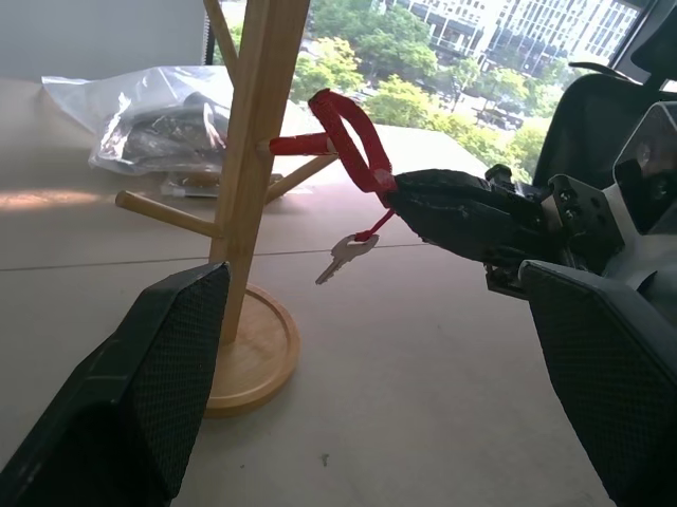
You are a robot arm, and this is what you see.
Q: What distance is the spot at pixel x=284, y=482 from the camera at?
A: 24.6 cm.
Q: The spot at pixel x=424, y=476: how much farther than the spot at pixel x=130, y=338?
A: 21.0 cm.
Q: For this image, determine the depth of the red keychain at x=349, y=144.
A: 16.2 cm.
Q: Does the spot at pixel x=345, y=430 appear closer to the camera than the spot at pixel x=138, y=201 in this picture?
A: Nope.
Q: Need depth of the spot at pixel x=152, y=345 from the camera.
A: 6.3 cm.
